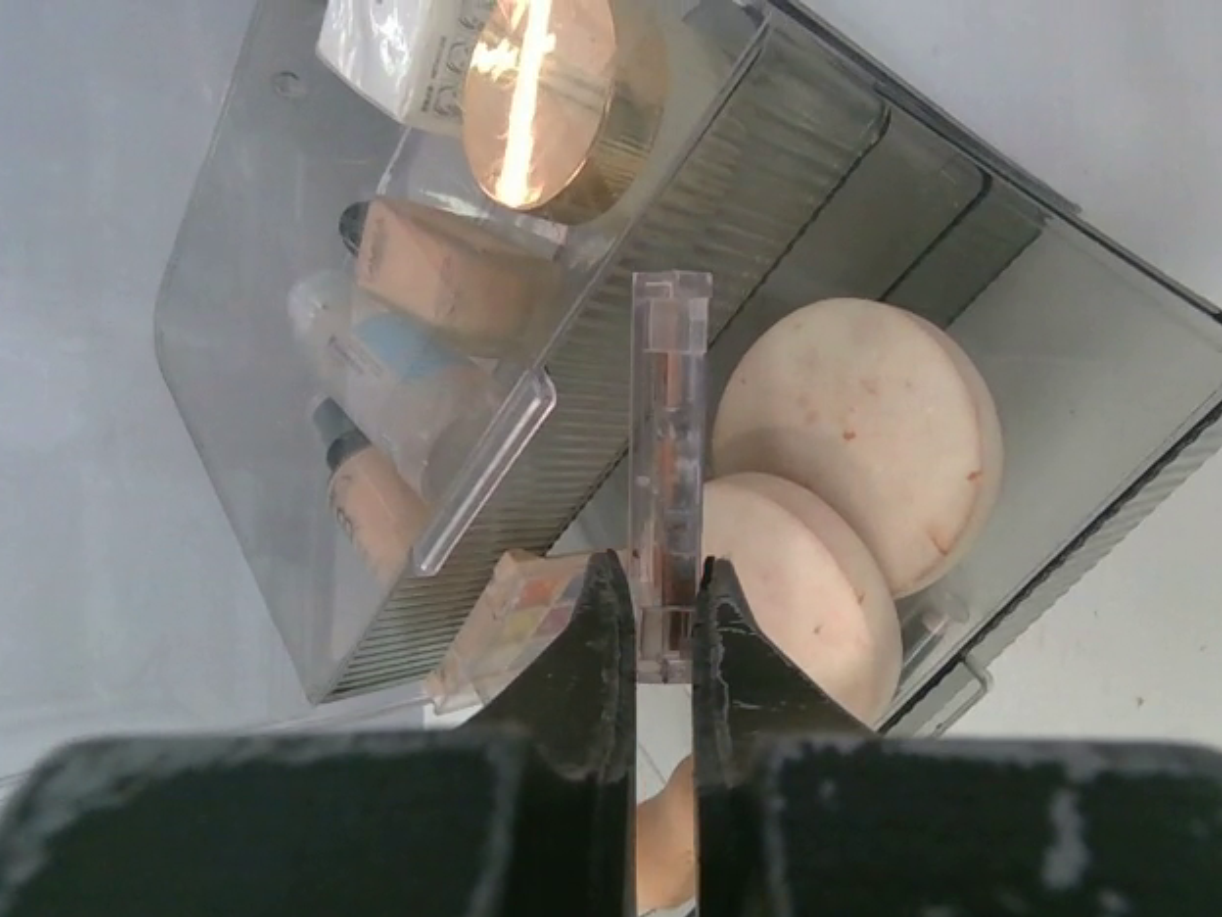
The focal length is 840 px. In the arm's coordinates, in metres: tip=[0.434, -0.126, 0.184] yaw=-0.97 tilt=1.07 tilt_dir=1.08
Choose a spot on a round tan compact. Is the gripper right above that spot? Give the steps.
Round tan compact: pixel (564, 79)
Spot straight below the gripper: (919, 542)
Offset right in the picture ≈ -0.041 m
Offset up in the picture ≈ 0.105 m
Picture right, in the arm's axes = (cos(yaw), sin(yaw)) = (cos(-0.97), sin(-0.97)) = (0.565, -0.825)
Picture up, in the arm's axes = (-sin(yaw), cos(yaw)) = (0.825, 0.565)
Move = offset right * picture right + offset up * picture up = -0.041 * (0.565, -0.825) + 0.105 * (0.825, 0.565) = (0.063, 0.093) m
Target = tip + move = (0.434, -0.126) + (0.063, 0.093) = (0.497, -0.033) m
Distance to move = sqrt(0.063^2 + 0.093^2) = 0.112 m
Lined up (within 0.02 m)? 0.112 >= 0.02, so no
